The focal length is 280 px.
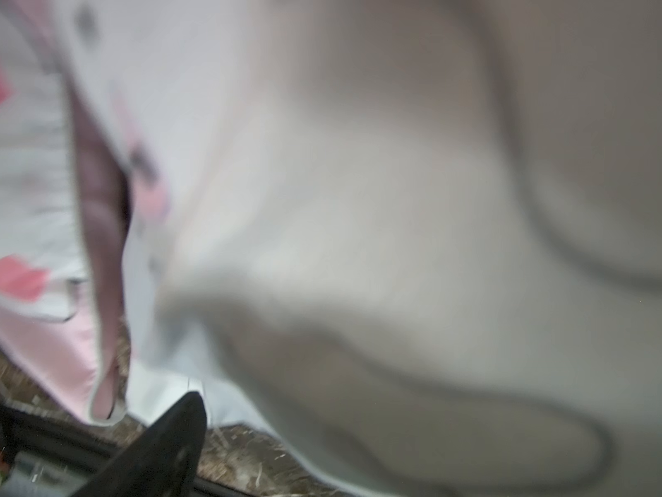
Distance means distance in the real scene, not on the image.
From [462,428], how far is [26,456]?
475 millimetres

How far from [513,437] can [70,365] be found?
288 millimetres

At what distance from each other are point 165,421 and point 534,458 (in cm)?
18.7

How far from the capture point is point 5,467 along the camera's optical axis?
0.301 metres

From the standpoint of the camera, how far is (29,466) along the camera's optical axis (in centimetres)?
30.9

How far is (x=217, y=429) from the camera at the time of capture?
0.246 meters

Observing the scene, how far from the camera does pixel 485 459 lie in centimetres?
7.5

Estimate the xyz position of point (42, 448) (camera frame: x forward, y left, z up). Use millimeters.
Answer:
(299, 321, -207)

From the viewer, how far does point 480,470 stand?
0.083m

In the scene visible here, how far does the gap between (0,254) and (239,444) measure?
21.2 centimetres

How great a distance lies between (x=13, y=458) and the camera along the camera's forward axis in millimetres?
307

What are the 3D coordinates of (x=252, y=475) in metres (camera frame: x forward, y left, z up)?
(0.251, 0.072, -0.193)

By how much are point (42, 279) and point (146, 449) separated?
5.64 inches

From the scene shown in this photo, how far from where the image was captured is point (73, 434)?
0.285 meters

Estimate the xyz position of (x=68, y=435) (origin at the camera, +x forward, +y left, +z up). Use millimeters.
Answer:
(287, 280, -185)

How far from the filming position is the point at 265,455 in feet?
0.797

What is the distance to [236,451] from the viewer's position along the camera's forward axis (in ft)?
0.814
